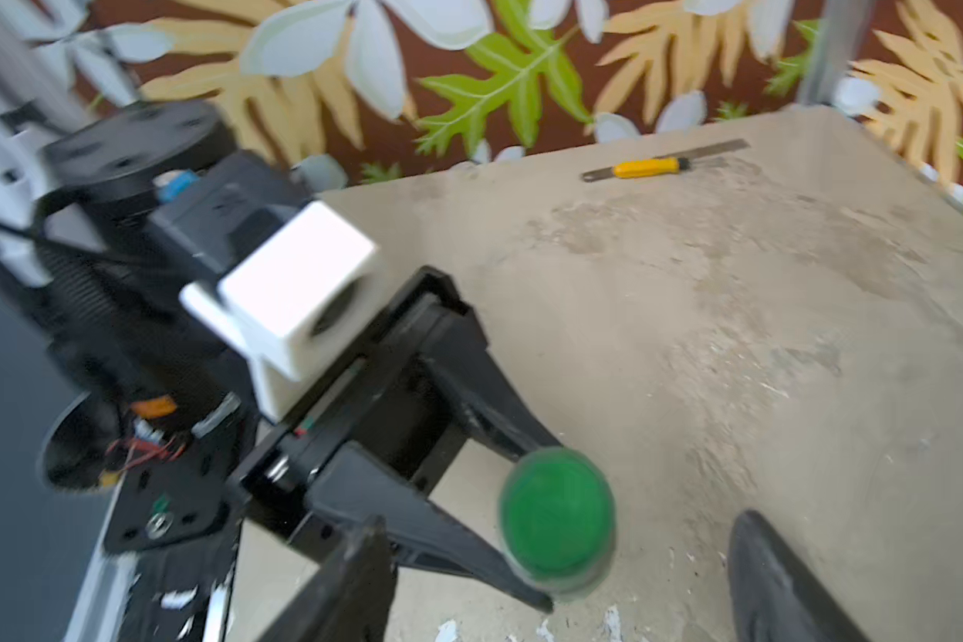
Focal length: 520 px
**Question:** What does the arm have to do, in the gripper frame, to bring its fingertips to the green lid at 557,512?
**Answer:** 0.1 cm left; 3.6 cm down; 3.4 cm forward

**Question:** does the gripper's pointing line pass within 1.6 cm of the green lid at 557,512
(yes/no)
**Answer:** no

